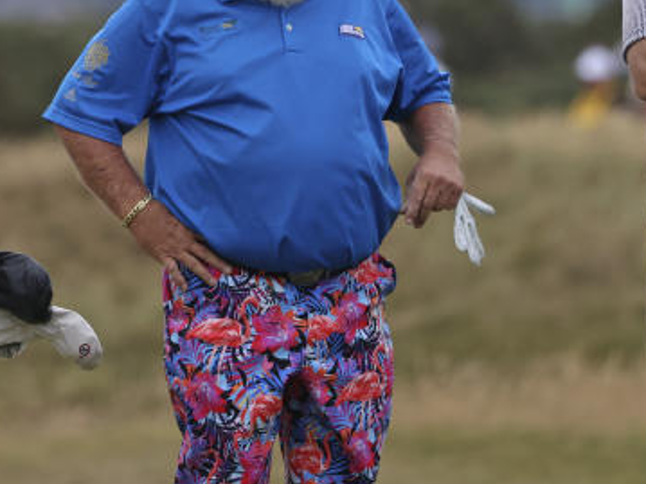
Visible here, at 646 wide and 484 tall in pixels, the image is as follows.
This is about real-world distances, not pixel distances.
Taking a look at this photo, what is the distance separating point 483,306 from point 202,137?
24.5 meters

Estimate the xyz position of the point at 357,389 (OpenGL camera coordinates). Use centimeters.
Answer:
(7, -32, -1146)

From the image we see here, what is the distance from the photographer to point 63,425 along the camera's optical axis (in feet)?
107

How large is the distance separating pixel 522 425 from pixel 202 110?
18601 mm

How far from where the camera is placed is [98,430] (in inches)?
1253

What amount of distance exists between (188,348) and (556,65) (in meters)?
66.0

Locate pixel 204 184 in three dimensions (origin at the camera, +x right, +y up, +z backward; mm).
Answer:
(-257, 125, -11380)

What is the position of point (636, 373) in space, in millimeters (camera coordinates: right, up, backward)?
(1898, -797, -31941)

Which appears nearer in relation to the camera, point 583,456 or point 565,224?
point 583,456

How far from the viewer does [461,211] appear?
12187 millimetres

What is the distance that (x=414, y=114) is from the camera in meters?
12.1

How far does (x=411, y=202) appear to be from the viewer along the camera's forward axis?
11692 mm

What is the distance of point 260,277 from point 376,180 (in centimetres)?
35

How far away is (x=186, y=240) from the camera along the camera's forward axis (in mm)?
11333

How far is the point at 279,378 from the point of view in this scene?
11320mm

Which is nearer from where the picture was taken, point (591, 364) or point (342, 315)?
point (342, 315)

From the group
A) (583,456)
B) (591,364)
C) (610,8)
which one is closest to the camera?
(583,456)

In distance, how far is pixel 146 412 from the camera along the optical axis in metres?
33.2

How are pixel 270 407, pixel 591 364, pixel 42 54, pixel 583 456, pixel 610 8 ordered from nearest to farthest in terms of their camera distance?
pixel 270 407
pixel 583 456
pixel 591 364
pixel 42 54
pixel 610 8

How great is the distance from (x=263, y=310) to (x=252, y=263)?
0.10 metres

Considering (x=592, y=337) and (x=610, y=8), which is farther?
(x=610, y=8)

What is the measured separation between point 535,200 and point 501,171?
3.91ft

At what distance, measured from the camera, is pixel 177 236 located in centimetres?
1134
